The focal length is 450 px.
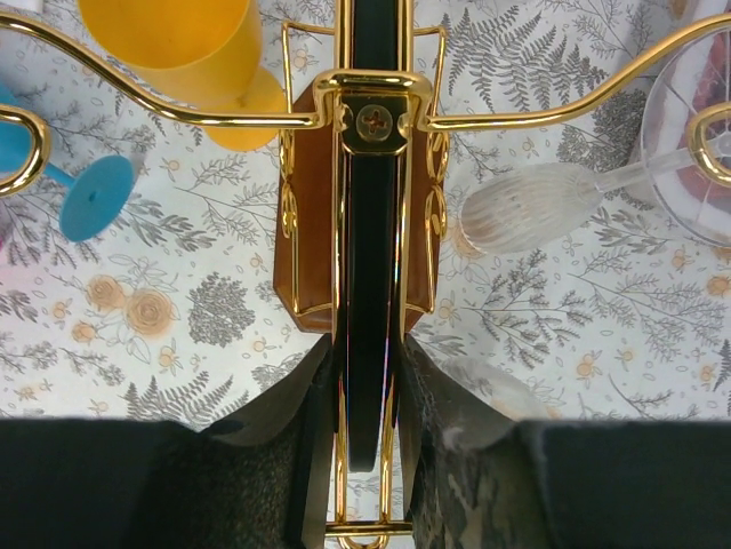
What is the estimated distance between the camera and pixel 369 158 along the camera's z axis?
0.353 feet

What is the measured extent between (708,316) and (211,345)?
17.73 inches

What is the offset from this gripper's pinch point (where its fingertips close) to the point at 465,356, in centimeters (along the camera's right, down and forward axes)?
(8.6, 4.9, 24.7)

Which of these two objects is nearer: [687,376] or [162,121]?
[162,121]

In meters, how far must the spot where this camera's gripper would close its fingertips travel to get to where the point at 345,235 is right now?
0.047

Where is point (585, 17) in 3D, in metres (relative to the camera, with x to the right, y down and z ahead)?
(0.193, -0.234, 0.395)

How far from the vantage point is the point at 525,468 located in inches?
1.27

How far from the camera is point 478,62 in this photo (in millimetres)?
391

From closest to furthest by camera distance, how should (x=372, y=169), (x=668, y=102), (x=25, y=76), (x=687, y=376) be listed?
(x=372, y=169)
(x=668, y=102)
(x=25, y=76)
(x=687, y=376)

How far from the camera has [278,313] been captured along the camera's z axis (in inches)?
15.23

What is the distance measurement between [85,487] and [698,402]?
1.670 feet

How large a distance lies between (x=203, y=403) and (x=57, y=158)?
0.241 m

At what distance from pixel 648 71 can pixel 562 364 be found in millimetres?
274

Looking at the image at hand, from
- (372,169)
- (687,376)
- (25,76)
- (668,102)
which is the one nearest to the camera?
(372,169)

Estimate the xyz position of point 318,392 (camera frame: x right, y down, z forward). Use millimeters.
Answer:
(-11, 24, 93)

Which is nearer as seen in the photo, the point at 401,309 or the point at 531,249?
the point at 401,309

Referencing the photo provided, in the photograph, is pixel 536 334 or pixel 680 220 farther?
pixel 536 334

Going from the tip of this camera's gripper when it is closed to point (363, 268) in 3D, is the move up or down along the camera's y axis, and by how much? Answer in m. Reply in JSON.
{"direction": "up", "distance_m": 0.022}

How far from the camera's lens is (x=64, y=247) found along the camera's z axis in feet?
1.231

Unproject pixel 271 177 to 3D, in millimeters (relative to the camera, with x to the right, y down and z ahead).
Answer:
(-84, -87, 383)

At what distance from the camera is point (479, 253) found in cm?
39.5

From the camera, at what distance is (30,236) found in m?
0.373

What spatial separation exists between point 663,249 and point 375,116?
40.1cm

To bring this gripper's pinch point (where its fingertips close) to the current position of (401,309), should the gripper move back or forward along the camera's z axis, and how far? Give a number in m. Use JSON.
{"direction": "back", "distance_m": 0.028}

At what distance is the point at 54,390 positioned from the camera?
37.8 centimetres

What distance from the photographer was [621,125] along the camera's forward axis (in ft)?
1.309

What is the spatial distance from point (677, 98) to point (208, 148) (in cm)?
35.3
